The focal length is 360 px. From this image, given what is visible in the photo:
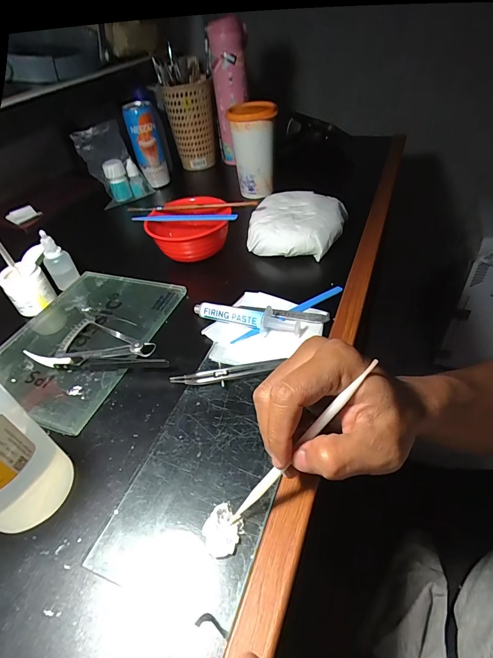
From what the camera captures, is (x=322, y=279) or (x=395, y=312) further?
(x=395, y=312)

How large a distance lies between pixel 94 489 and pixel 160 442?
5.5cm

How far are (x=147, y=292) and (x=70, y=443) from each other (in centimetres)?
18.8

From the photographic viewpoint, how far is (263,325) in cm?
34.9

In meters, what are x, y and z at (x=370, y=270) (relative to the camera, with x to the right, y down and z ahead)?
(0.141, -0.066, 0.406)

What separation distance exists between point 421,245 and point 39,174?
1.016m

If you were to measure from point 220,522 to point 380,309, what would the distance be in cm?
115.3

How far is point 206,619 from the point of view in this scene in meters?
0.197

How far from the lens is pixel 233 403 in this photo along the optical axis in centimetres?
29.9

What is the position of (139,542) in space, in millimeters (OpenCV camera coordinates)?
(-69, 138, 230)

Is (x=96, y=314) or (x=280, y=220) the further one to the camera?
(x=280, y=220)

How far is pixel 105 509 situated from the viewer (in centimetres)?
24.9

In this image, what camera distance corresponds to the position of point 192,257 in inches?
17.71

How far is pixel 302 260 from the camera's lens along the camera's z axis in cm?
45.0

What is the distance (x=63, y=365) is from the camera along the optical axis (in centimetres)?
33.5

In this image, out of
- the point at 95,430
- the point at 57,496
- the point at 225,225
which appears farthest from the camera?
the point at 225,225

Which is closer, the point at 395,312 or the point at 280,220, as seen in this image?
the point at 280,220

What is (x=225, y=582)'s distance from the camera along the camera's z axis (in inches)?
8.21

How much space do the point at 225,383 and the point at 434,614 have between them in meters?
0.301

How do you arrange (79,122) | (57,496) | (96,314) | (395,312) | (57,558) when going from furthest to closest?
1. (395,312)
2. (79,122)
3. (96,314)
4. (57,496)
5. (57,558)

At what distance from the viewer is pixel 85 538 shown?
9.34 inches

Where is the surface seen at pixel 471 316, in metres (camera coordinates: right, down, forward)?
(0.678, -0.038, 1.070)

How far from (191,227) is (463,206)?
0.881 meters
